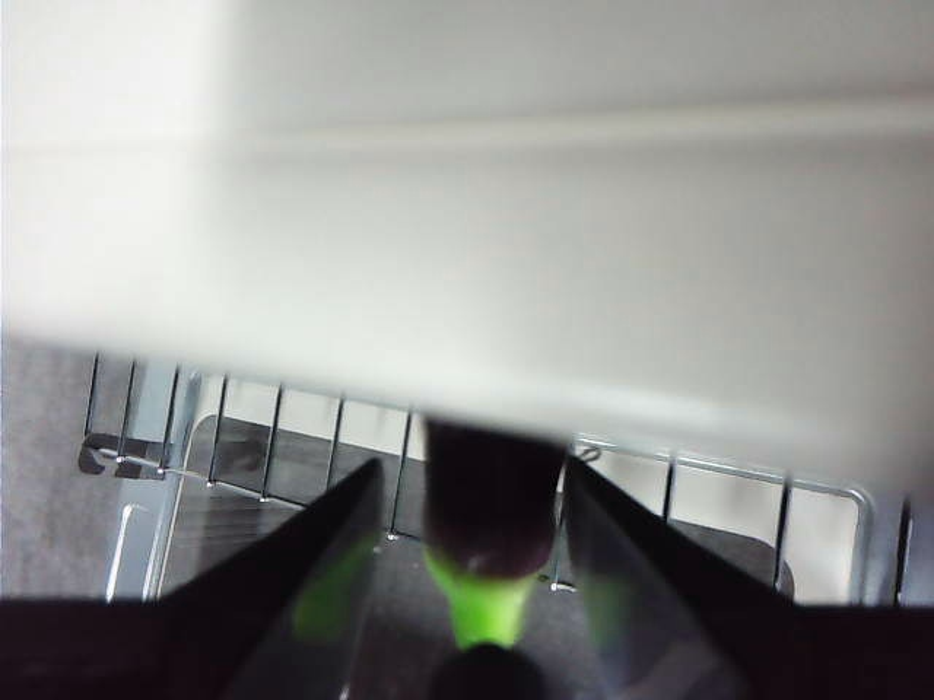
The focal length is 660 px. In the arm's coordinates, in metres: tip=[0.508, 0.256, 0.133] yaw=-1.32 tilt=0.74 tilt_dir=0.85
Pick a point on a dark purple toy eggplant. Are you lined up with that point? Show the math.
Dark purple toy eggplant: at (489, 503)
Where the gripper would land if it went straight down: (495, 475)
Offset right in the picture ≈ -0.001 m
Offset up in the picture ≈ -0.006 m
Picture right, in the arm's axes = (cos(yaw), sin(yaw)) = (cos(-1.32), sin(-1.32)) = (0.248, -0.969)
Picture up, in the arm's axes = (-sin(yaw), cos(yaw)) = (0.969, 0.248)
Move = offset right × picture right + offset up × picture up = -0.001 × (0.248, -0.969) + (-0.006) × (0.969, 0.248) = (-0.006, -0.001) m
New position = tip + move = (0.508, 0.256) + (-0.006, -0.001) = (0.502, 0.255) m
Distance to move = √((-0.006)² + (-0.001)²) = 0.006 m
Lined up (within 0.02 m)? 0.006 < 0.02, so yes
